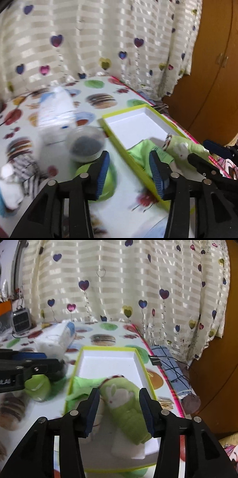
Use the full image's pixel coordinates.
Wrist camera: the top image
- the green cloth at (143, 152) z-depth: 21.6 cm
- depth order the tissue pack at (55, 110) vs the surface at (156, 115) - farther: The surface at (156, 115)
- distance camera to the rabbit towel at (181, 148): 18.5 cm
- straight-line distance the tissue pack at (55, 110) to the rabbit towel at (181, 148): 25.9 cm
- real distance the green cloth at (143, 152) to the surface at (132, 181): 6.2 cm
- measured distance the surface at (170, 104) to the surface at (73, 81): 88.3 cm
